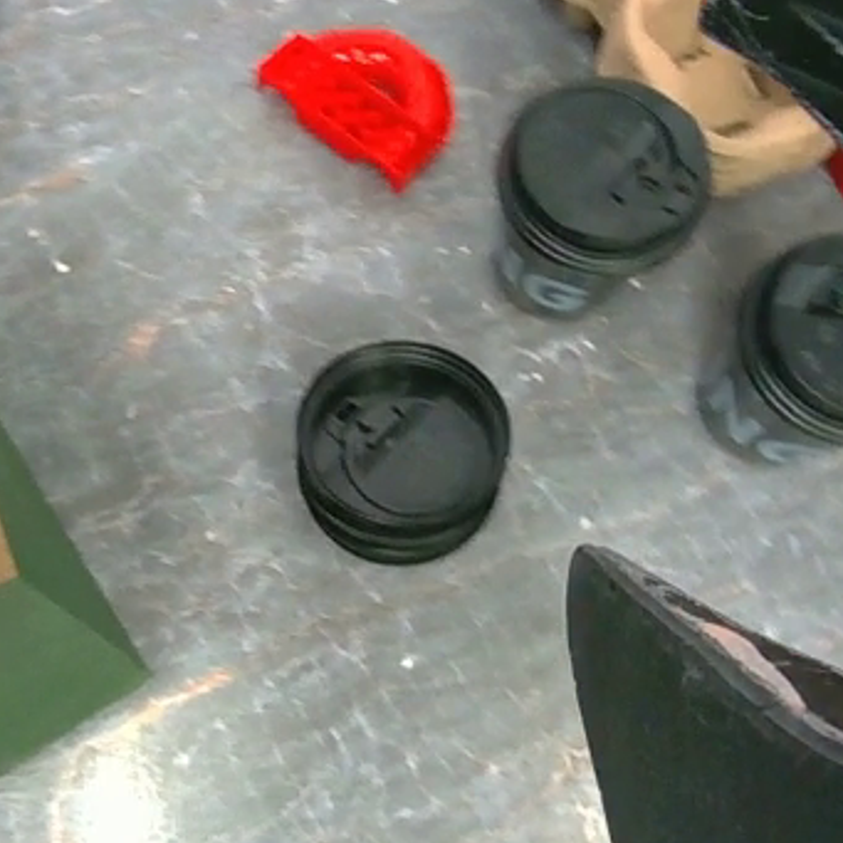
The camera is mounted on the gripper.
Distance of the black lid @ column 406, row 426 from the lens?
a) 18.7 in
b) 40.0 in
a) 18.7 in
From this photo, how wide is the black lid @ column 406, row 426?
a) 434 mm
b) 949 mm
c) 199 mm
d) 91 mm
d) 91 mm
